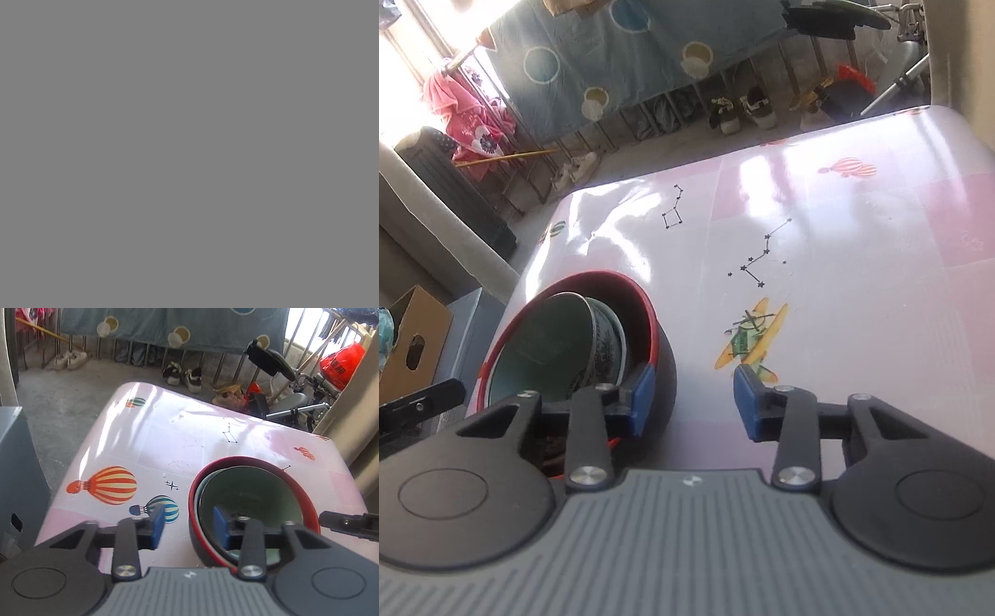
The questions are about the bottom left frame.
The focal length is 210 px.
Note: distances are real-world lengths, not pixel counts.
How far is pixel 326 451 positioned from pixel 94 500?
52.0 cm

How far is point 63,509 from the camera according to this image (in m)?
0.221

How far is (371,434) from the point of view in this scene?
48.9cm

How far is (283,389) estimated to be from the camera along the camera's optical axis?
1.331 m

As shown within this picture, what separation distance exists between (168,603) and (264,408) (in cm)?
101.3

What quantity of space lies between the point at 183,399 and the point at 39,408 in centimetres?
105.9

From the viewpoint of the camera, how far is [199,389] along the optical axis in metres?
1.465

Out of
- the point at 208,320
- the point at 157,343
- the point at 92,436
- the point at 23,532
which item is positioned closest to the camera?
the point at 92,436

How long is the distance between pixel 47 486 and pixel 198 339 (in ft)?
4.457

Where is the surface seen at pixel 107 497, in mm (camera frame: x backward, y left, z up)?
(-249, 101, -45)

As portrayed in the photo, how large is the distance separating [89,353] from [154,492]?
191.0cm

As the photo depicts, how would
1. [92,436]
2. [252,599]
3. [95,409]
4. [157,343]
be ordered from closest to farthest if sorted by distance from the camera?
[252,599] < [92,436] < [95,409] < [157,343]

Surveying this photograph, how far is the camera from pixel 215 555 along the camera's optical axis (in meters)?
0.155

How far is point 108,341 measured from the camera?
155.5 cm

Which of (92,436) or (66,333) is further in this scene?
(66,333)

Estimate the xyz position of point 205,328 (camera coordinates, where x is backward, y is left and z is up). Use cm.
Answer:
(-131.5, -11.9, 95.3)

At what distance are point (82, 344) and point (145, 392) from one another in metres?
1.722

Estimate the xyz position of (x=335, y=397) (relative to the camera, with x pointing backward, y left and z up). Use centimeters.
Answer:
(-91.3, -78.1, 33.7)

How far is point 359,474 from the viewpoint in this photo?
0.566 meters

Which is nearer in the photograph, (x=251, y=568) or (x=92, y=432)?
(x=251, y=568)

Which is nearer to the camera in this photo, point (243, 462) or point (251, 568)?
point (251, 568)

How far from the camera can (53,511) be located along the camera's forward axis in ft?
0.713

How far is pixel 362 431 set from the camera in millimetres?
511
